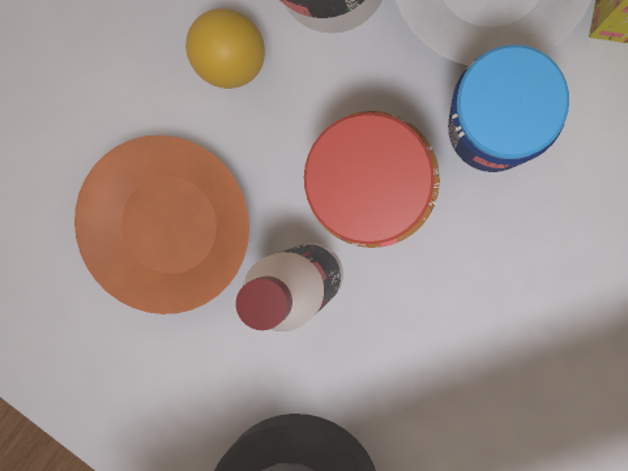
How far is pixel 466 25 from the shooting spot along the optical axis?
1.529 ft

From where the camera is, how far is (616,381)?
46.2 centimetres

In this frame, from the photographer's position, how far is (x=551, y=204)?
465 millimetres

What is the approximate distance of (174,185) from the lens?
0.520 m

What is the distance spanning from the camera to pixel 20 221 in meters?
0.551

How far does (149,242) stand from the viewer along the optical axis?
52.6cm

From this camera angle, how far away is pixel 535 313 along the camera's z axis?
0.472 meters

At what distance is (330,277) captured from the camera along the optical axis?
444 millimetres
